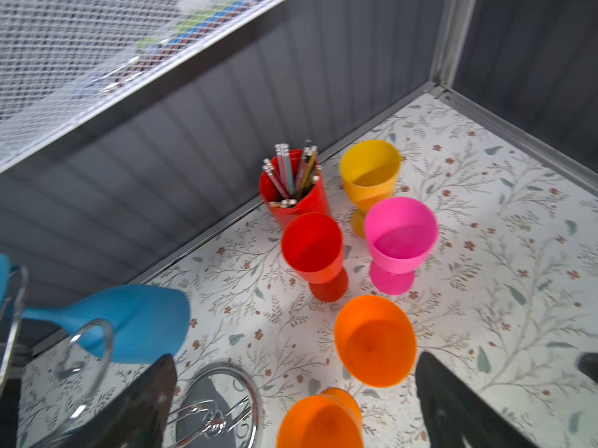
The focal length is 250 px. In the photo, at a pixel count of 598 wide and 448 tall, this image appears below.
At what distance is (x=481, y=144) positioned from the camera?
0.522 m

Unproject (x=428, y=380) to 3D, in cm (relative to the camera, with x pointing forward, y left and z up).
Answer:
(8.6, -4.4, -5.0)

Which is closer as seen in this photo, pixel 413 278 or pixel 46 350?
pixel 413 278

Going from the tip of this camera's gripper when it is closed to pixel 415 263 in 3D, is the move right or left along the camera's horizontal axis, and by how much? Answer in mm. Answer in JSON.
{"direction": "right", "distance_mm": 141}

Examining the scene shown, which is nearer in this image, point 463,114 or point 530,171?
point 530,171

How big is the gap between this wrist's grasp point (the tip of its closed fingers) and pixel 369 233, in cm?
26.1

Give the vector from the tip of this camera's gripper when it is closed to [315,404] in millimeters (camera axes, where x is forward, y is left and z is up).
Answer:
(174, -20, -129)

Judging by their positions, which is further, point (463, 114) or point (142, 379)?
point (463, 114)

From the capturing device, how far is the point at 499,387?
35.0 centimetres

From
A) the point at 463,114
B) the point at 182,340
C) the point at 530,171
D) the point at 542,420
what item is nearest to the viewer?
the point at 182,340

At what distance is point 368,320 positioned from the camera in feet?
1.098

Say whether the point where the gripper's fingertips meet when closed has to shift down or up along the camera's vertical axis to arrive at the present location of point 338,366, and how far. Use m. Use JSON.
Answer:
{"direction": "down", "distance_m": 0.163}

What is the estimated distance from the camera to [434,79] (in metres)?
0.656

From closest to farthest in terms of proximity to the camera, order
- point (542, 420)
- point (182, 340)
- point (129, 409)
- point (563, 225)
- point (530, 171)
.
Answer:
point (129, 409) → point (182, 340) → point (542, 420) → point (563, 225) → point (530, 171)

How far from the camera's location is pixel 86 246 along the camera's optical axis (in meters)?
0.486

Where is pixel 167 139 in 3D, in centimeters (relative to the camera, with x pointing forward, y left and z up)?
(42.7, 22.5, 13.6)

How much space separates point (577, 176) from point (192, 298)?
2.491 feet

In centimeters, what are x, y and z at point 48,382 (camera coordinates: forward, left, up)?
(51.5, 52.3, -30.9)

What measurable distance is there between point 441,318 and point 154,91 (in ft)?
1.799

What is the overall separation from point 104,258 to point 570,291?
830 mm

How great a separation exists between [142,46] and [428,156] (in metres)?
0.521

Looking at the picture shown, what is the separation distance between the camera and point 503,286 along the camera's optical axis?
40.1 cm

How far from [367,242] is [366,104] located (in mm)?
421

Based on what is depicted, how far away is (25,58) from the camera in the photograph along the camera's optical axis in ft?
0.776

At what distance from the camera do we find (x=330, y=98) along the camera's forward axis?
1.778 ft

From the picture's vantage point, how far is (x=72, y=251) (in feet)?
1.571

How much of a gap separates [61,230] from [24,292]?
1.132 feet
